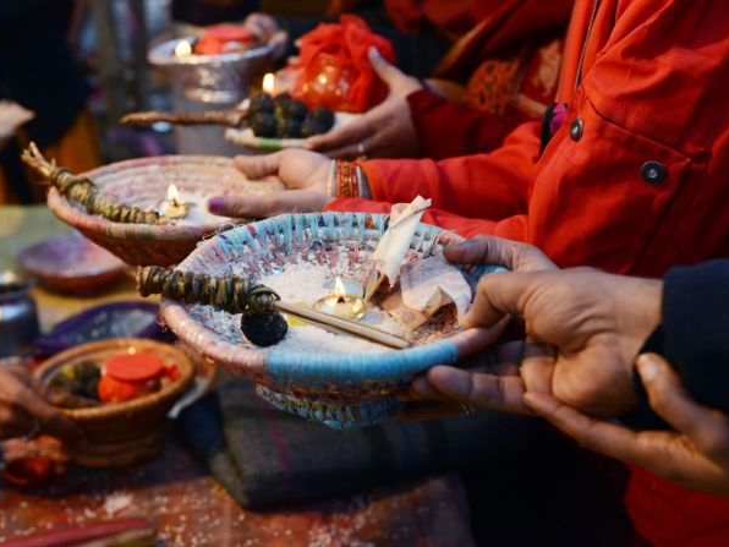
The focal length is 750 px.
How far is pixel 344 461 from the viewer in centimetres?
150

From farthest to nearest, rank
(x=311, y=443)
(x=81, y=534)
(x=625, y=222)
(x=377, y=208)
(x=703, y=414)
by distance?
1. (x=311, y=443)
2. (x=81, y=534)
3. (x=377, y=208)
4. (x=625, y=222)
5. (x=703, y=414)

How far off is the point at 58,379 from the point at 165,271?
3.35 ft

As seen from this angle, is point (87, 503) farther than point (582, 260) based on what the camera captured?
Yes

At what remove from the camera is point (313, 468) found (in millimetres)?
1488

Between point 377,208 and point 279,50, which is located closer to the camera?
point 377,208

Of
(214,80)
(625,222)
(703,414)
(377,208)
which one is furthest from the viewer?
(214,80)

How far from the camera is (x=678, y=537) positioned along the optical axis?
103cm

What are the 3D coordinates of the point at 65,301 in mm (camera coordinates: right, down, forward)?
(-903, 85, 2274)

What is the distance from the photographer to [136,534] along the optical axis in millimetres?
1339

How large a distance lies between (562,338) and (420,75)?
4.81 feet

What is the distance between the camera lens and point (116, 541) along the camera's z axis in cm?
132

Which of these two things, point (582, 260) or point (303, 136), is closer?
point (582, 260)

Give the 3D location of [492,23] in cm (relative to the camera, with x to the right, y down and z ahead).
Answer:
(27, -53, 162)

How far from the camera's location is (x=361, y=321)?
87 centimetres

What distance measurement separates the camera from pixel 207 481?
1.58m

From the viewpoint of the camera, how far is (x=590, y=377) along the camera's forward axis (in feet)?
2.32

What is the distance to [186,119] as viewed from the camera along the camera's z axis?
1.43 m

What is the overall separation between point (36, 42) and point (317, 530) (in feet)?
8.54

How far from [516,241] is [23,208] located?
2458mm

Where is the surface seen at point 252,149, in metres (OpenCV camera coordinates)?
(-0.21, -0.24, 1.44)

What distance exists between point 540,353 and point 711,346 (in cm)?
19

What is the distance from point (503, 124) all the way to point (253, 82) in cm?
77
